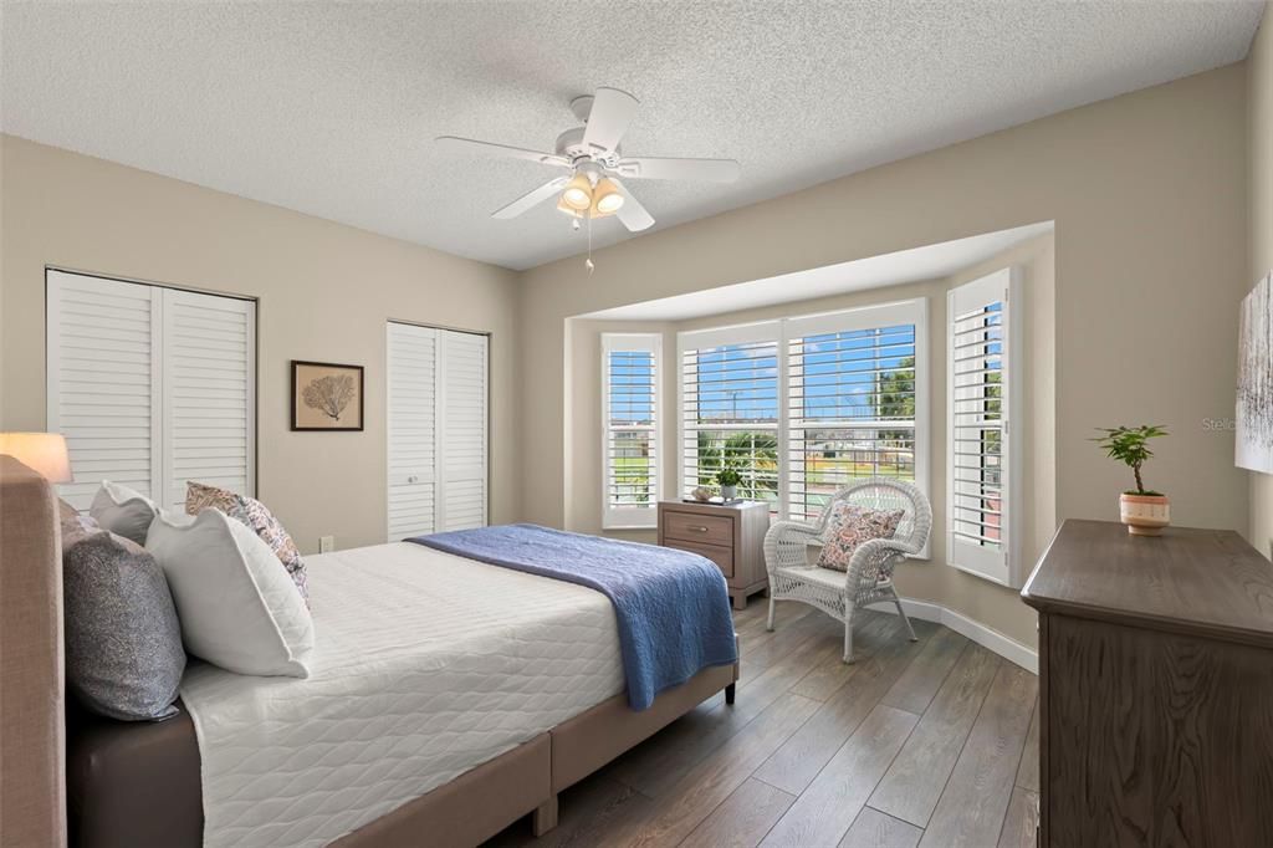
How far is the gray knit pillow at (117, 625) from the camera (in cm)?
117.9
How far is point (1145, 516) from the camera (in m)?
1.924
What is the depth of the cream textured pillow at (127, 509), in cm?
169.5
